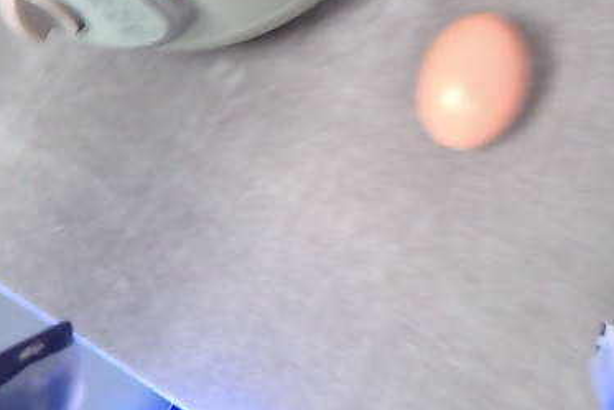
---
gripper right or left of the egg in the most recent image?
Left.
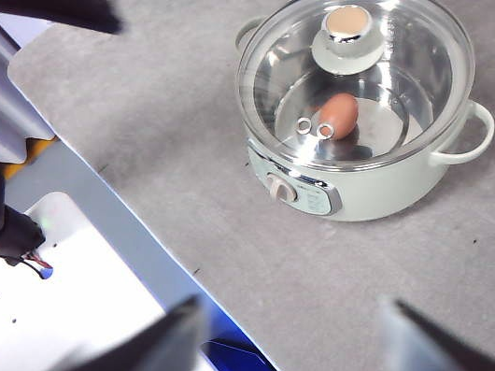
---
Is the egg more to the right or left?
Right.
